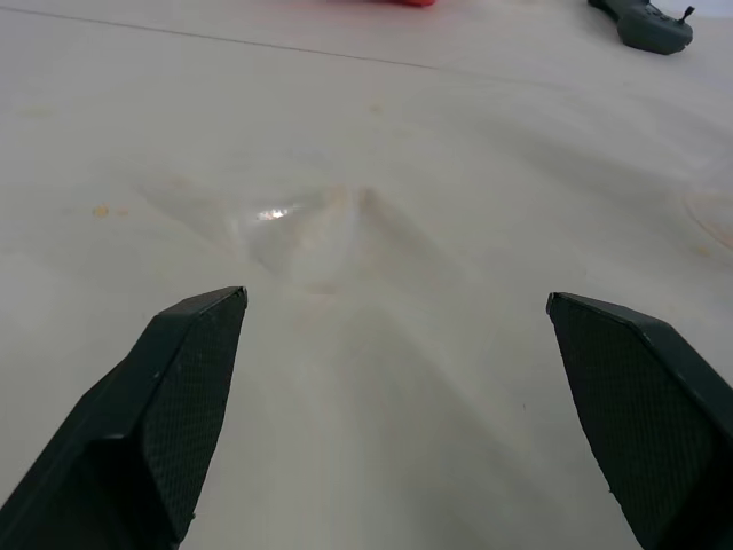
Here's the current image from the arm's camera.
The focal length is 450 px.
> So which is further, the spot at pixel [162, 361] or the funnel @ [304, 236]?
funnel @ [304, 236]
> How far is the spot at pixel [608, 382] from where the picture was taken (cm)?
8
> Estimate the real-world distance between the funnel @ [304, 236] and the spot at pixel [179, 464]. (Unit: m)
0.14
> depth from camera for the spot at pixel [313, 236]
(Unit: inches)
8
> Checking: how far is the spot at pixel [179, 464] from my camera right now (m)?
0.07
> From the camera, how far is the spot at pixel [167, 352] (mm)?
66
